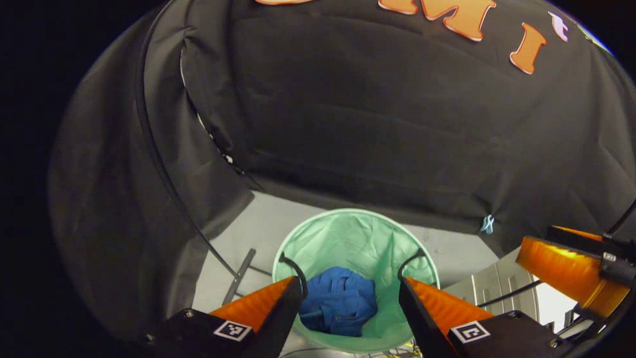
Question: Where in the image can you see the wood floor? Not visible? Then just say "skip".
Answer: skip

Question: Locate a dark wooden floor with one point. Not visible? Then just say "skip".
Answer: skip

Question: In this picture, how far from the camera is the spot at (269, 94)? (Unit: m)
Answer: Around 0.696 metres.

